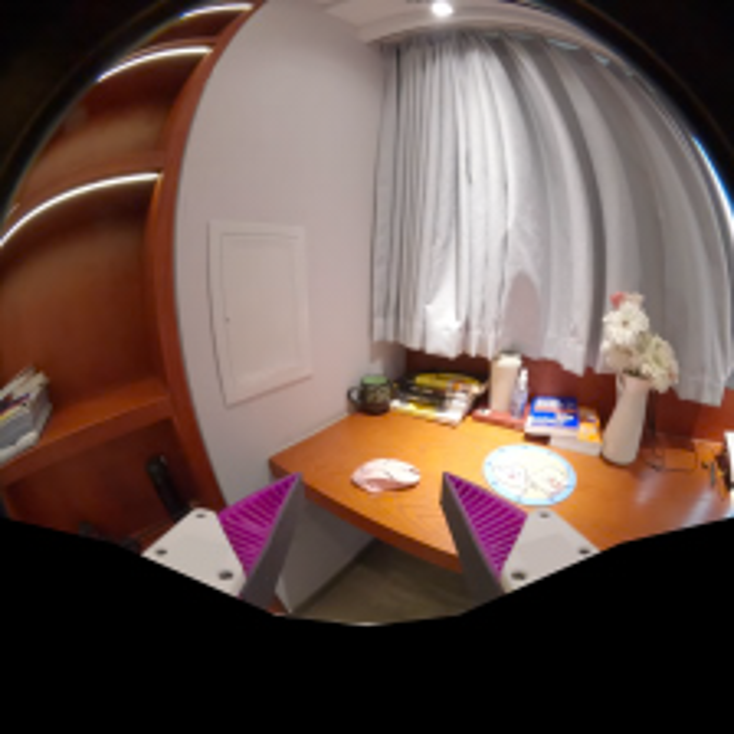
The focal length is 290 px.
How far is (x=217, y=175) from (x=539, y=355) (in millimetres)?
889

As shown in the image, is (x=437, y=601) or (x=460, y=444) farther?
(x=437, y=601)

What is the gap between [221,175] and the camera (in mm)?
393

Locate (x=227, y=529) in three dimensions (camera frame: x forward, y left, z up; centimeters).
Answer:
(9.0, 5.5, -6.5)

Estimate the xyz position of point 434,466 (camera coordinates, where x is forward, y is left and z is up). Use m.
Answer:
(0.570, -0.141, -0.213)

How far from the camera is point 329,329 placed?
717 mm

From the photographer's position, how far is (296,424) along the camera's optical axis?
67.2cm

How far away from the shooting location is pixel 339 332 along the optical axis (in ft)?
2.452

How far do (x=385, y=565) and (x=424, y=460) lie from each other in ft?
2.635

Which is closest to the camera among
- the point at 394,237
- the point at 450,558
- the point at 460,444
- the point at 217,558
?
the point at 217,558

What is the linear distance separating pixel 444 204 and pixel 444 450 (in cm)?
61.4

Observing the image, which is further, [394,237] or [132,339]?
[394,237]

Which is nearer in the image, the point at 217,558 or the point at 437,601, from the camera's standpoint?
the point at 217,558

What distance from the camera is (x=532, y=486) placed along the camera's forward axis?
18.06 inches

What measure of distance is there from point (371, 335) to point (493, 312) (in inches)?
14.44

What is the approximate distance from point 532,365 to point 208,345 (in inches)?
33.08

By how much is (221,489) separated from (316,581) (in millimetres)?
656

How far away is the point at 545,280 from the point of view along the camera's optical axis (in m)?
0.632

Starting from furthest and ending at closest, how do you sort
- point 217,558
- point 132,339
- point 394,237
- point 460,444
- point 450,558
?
1. point 394,237
2. point 460,444
3. point 132,339
4. point 450,558
5. point 217,558

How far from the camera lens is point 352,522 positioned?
0.466m

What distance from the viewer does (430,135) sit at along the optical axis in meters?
0.618

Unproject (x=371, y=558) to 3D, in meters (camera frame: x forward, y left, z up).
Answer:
(1.071, -0.019, -0.862)

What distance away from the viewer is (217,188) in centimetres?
39.8
